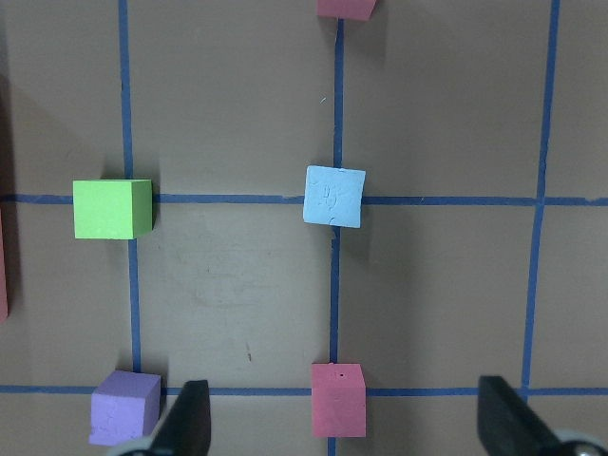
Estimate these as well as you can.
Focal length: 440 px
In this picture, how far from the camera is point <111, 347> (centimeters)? 55.2 cm
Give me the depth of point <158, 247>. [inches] 20.8 in
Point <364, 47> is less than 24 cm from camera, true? no
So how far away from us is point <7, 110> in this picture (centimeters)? 49.3 cm
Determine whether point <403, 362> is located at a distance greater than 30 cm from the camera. yes
